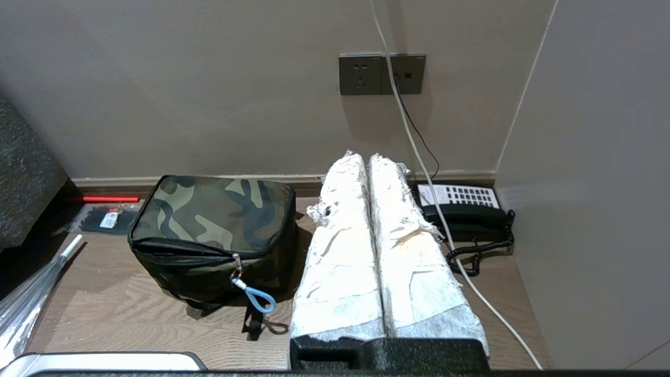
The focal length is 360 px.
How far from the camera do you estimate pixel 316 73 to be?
2.464 ft

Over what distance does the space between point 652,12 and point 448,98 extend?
1.243 feet

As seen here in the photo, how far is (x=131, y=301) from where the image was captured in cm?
81.2

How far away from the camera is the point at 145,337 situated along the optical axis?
0.751 m

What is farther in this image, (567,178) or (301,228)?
(301,228)

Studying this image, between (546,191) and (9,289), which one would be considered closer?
(546,191)

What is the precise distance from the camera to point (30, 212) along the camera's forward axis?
0.828 metres

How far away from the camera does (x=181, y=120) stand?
2.760ft

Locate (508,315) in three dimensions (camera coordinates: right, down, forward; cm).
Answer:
(36.3, 26.6, 74.8)

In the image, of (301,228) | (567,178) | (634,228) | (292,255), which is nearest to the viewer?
(634,228)

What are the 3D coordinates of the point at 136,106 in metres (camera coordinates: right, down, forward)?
(-0.455, -0.187, 0.815)

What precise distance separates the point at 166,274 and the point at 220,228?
0.463 feet

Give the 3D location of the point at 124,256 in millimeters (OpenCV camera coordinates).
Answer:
(-531, 172, 898)

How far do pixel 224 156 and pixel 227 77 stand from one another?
0.756 feet

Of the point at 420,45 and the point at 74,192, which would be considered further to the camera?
the point at 74,192

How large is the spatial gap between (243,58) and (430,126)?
0.444 m

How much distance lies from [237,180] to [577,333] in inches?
27.93

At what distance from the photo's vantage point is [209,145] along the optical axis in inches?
35.17

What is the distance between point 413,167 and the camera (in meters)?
0.929

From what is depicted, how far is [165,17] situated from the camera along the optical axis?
67.1 cm

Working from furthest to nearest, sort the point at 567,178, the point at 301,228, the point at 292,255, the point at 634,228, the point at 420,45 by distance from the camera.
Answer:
the point at 301,228, the point at 292,255, the point at 420,45, the point at 567,178, the point at 634,228

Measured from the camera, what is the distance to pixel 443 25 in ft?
2.218

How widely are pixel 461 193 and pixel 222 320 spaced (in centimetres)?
65.2
